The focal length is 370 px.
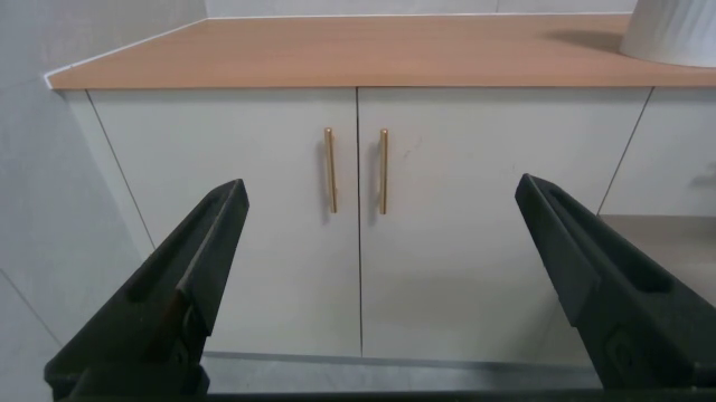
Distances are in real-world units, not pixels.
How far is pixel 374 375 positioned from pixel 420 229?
50.8cm

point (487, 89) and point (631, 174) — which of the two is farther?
point (631, 174)

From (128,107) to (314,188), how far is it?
1.015ft

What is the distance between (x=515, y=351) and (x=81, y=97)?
3.262 ft

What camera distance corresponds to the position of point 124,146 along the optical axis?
0.592 metres

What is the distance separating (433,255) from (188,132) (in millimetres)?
476

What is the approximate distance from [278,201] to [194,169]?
148 mm

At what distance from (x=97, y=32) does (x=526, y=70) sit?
690 millimetres

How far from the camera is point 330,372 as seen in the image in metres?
0.968

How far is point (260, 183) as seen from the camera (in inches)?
24.42

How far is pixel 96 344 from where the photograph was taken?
6.6cm

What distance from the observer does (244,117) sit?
55.1 cm

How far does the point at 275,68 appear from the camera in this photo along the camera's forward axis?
532 mm

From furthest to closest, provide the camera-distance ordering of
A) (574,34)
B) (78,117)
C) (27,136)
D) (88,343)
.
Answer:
(574,34) > (78,117) > (27,136) > (88,343)

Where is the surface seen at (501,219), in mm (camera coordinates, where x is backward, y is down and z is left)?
(-642, 26, -252)

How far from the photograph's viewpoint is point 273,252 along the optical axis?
714 mm

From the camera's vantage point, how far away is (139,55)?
2.059 ft

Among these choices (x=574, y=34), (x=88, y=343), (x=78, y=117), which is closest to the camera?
(x=88, y=343)

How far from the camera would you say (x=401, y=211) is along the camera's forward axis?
64.2 centimetres

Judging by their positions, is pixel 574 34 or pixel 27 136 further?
pixel 574 34

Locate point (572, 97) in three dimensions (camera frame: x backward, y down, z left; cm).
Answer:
(-51.1, -15.1, -30.0)

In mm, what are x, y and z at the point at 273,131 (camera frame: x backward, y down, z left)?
(-563, -113, 130)
